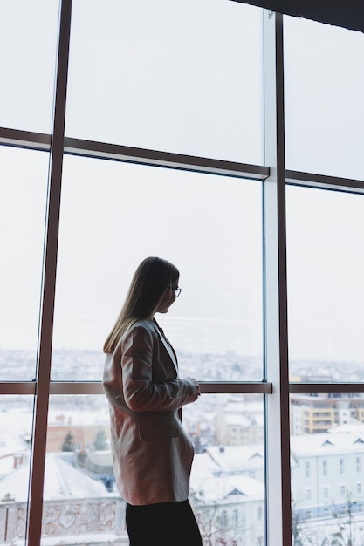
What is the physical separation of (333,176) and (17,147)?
1582 millimetres

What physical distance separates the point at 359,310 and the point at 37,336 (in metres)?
1.64

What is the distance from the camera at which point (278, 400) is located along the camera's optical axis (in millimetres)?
2469

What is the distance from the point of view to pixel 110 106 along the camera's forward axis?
8.13 feet

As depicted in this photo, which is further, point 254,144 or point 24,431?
point 254,144

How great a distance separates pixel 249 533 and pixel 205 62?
2.25 metres

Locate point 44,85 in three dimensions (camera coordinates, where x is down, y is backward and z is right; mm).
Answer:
(-826, -2387, -604)

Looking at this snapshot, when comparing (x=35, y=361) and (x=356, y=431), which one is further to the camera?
(x=356, y=431)

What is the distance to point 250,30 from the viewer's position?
9.24ft

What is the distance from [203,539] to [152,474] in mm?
814

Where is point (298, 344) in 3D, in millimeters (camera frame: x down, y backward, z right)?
(347, -2637, 566)

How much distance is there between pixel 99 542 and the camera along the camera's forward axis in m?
2.22

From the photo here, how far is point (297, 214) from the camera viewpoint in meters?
2.75

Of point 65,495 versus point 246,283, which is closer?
point 65,495

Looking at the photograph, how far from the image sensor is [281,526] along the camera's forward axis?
2.41 meters

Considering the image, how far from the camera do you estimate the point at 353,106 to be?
2.99m

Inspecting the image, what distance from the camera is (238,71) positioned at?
108 inches

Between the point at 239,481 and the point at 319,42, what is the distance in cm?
232

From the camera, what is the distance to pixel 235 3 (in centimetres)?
280

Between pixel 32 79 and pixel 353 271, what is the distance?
1830mm

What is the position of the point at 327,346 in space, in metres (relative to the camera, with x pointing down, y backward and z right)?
(0.37, -2.71, 0.73)
